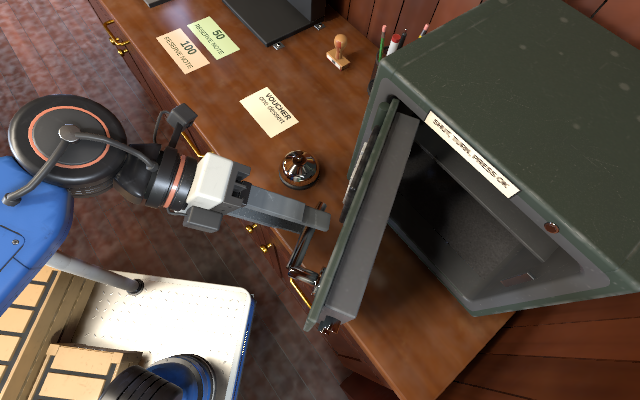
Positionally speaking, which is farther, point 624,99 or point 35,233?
point 624,99

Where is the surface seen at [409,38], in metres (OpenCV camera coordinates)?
(0.211, -0.381, 0.734)

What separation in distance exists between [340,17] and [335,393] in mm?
1349

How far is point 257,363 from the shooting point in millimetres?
1287

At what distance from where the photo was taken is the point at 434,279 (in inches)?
22.51

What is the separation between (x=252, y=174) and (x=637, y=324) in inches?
24.61

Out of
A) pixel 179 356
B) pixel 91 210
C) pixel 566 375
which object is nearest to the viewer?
pixel 566 375

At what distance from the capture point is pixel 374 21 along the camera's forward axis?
790mm

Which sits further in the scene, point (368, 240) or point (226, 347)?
point (226, 347)

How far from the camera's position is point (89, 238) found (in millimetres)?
1458

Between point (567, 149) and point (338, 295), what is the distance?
29.3 cm

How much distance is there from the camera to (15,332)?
2.911ft

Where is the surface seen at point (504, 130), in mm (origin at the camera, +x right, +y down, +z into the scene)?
(203, -77, 343)

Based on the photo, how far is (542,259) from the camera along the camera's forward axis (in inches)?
16.78

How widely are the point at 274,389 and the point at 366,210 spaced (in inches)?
47.47

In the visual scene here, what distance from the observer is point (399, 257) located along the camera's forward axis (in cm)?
58.5

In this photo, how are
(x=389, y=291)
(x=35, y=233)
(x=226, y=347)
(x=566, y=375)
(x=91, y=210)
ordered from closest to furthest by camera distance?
(x=35, y=233)
(x=566, y=375)
(x=389, y=291)
(x=226, y=347)
(x=91, y=210)

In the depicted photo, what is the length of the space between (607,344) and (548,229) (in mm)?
219

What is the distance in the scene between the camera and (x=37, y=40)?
1.955m

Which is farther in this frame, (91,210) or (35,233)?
(91,210)

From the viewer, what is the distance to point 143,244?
1.462 meters

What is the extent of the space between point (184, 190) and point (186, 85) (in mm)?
502

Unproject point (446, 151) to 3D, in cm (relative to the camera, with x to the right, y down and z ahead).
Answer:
(20.0, -7.7, 49.2)
